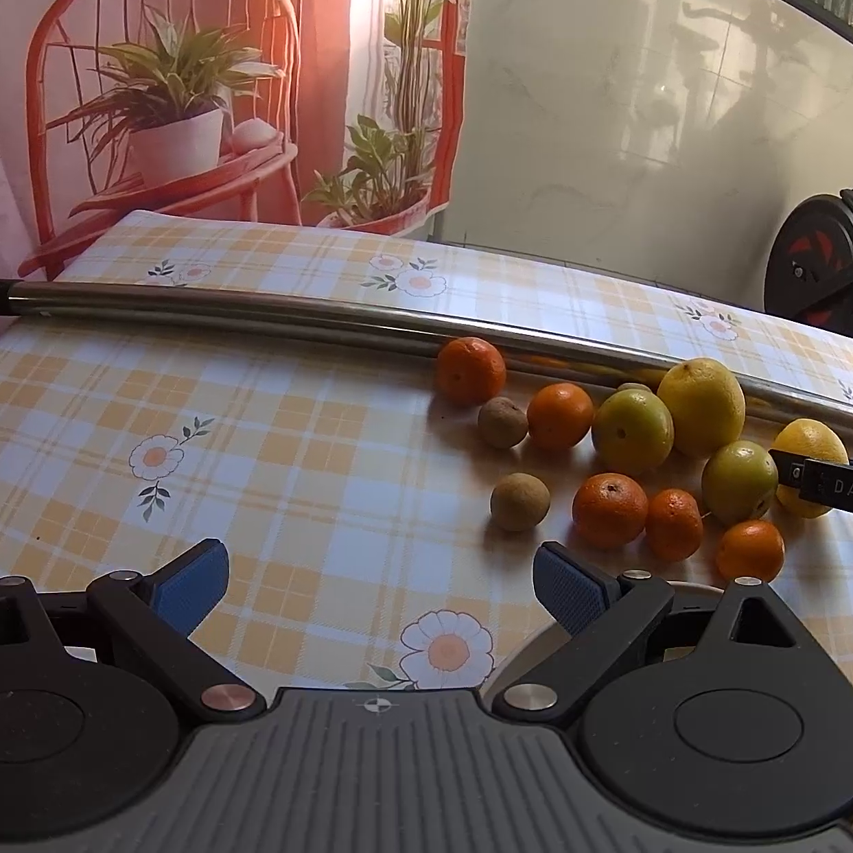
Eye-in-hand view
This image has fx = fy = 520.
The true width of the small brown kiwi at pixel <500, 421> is 0.026 meters.
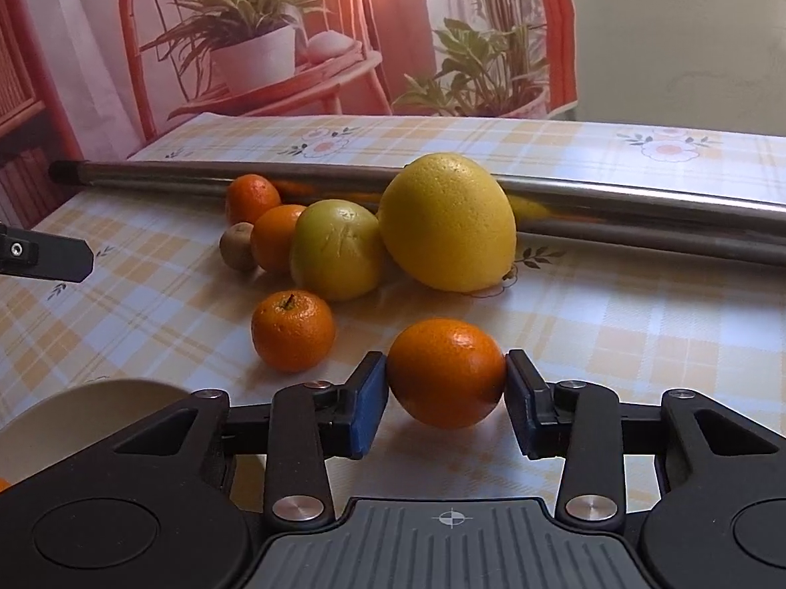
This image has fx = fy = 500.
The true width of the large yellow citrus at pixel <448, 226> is 0.060 meters.
